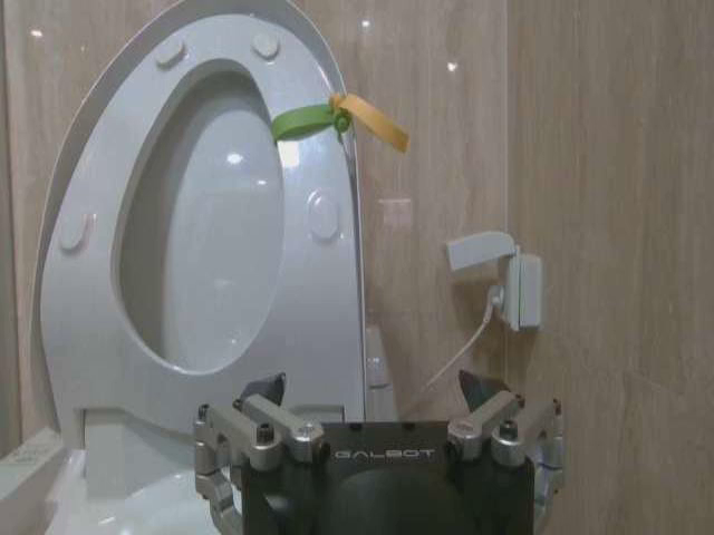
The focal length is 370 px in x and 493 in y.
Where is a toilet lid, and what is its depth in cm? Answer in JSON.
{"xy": [199, 270], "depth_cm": 49.5}
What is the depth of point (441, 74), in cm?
76.6
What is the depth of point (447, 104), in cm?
76.8
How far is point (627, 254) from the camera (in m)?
0.413
